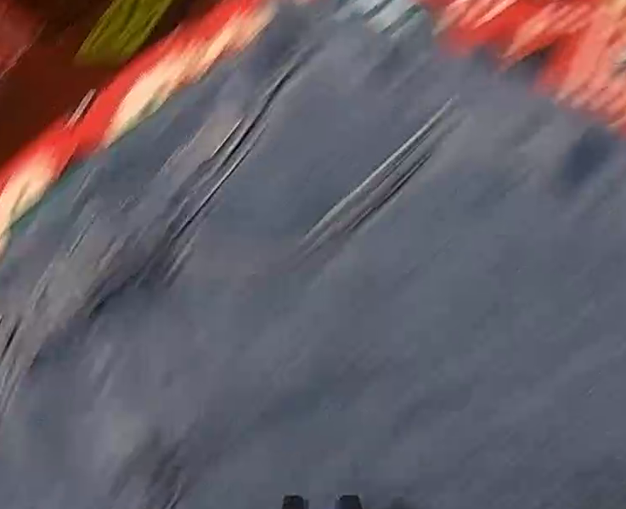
[INFO] more remote of the spot at pixel [11, 263] and the spot at pixel [70, 483]: the spot at pixel [11, 263]
[INFO] range to the spot at pixel [105, 236]: 304 millimetres
[INFO] far object the spot at pixel [498, 257] vs the spot at pixel [140, 80]: the spot at pixel [140, 80]
[INFO] camera-to-spot at pixel [438, 328] distance: 195 millimetres
